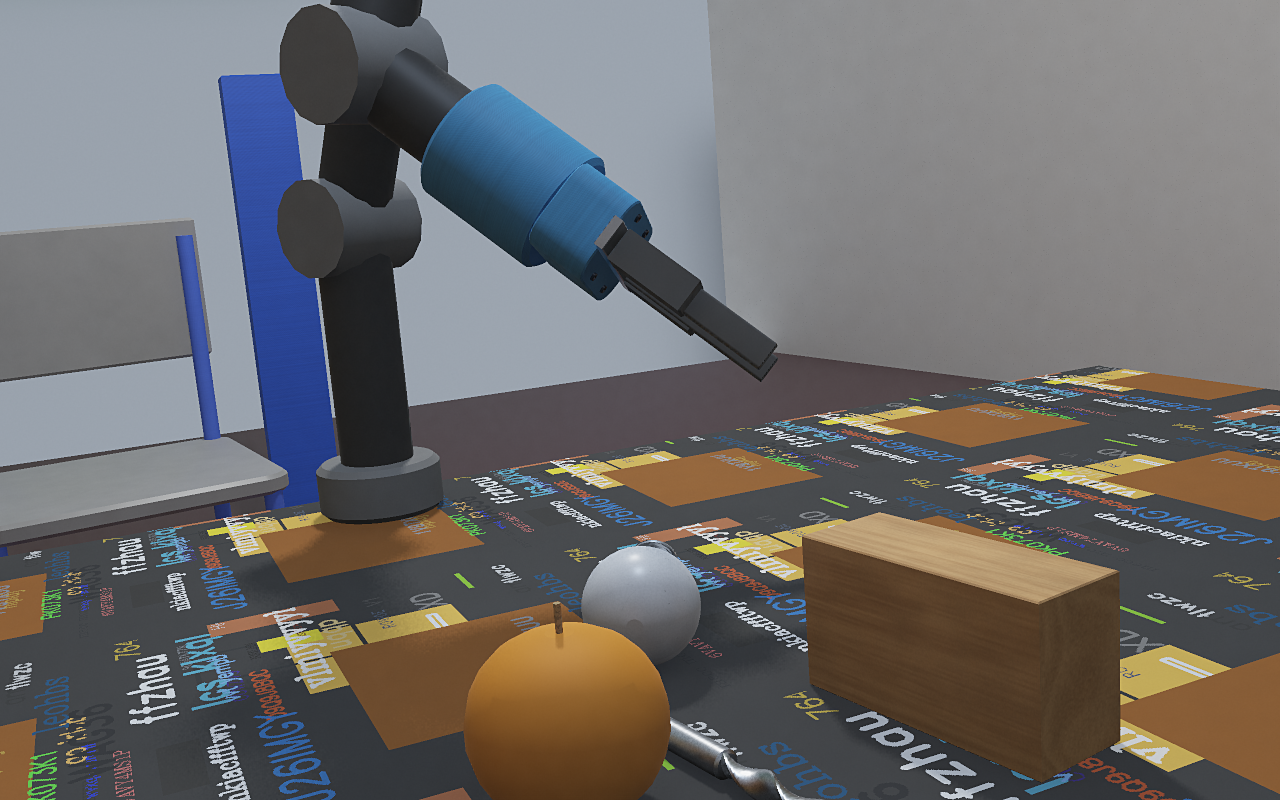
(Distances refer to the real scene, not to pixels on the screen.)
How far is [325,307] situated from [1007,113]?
4036mm

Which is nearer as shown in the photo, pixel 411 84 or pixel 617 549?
pixel 411 84

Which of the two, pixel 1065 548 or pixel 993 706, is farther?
pixel 1065 548

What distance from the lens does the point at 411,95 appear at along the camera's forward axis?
0.651 m

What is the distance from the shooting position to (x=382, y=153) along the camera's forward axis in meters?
0.761

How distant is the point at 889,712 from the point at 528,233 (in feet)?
1.011

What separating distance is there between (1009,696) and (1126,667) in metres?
0.107

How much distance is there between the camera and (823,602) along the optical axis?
480 mm

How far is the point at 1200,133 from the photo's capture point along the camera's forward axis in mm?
3775

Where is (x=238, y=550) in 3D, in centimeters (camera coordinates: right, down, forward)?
(-25.0, 9.4, 75.5)

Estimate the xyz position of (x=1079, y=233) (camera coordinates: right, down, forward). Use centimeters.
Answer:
(152.5, -57.8, 421.3)

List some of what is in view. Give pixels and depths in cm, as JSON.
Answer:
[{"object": "block", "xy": [967, 639], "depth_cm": 42.1}]

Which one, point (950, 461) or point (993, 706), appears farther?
point (950, 461)

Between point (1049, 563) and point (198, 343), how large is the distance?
1931 mm

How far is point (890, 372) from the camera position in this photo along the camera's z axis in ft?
16.383

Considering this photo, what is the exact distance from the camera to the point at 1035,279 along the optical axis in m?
4.405

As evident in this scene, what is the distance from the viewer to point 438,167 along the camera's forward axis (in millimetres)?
641

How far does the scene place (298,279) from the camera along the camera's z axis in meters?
3.011
